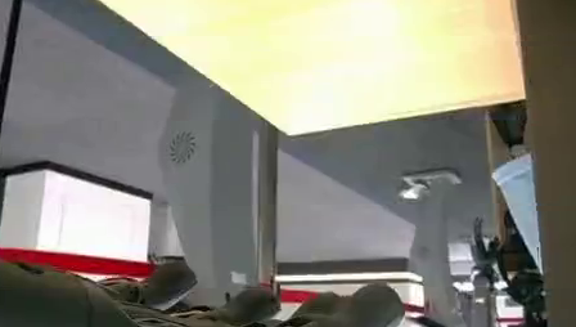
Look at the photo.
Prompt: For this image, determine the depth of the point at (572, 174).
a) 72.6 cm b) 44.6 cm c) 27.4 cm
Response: c

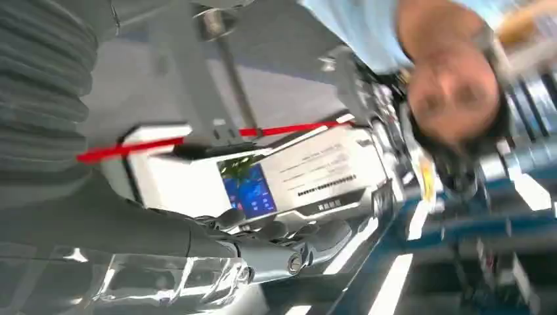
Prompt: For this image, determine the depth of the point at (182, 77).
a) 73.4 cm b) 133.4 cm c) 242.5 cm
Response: b

